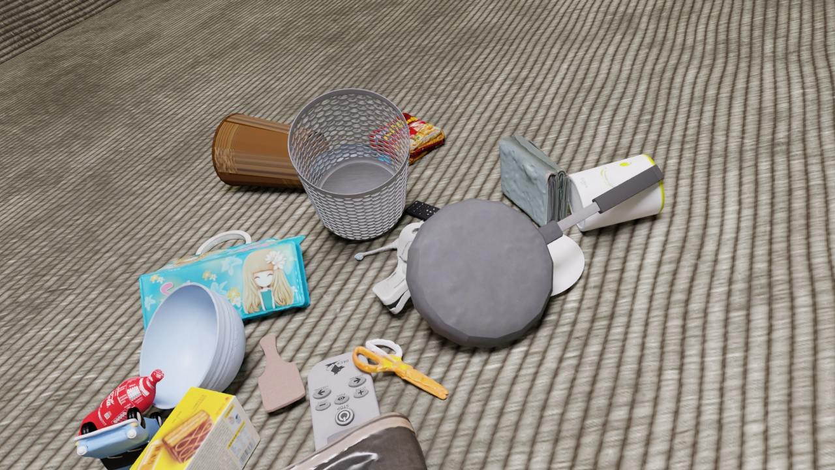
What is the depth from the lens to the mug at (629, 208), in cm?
80.7
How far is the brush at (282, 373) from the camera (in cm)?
73.8
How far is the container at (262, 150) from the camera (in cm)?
106.2
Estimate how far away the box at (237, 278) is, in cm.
85.1
